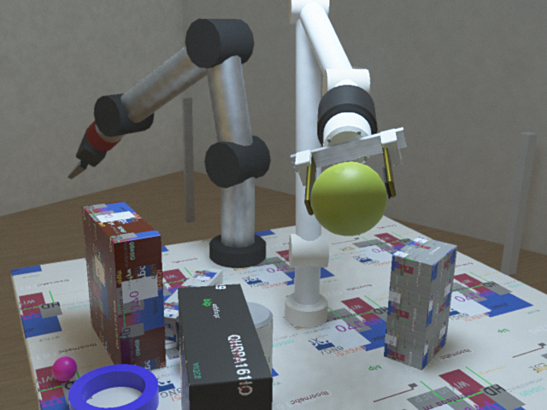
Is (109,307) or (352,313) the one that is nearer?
(109,307)

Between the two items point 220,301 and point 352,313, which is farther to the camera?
point 352,313

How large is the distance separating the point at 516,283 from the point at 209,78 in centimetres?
67.9

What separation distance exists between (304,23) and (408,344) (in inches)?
19.29

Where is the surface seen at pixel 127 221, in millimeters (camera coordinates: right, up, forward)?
(-197, -23, 815)

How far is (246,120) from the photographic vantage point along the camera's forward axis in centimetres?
111.2

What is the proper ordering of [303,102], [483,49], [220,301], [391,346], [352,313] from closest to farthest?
[220,301] < [391,346] < [303,102] < [352,313] < [483,49]

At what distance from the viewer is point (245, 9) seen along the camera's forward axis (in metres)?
4.632

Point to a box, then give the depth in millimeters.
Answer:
(420, 301), 808 millimeters

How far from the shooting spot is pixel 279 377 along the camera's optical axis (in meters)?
0.809

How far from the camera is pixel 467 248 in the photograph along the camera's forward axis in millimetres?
3725

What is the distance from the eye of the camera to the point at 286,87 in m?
4.559

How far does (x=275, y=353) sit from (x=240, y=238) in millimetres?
333

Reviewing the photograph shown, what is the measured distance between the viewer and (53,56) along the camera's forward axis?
4201 millimetres

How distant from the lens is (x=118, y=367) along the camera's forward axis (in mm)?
782

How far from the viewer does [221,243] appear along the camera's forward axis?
1179mm

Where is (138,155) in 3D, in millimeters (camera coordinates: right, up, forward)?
(-1114, 407, 4984)

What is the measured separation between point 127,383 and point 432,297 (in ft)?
1.369
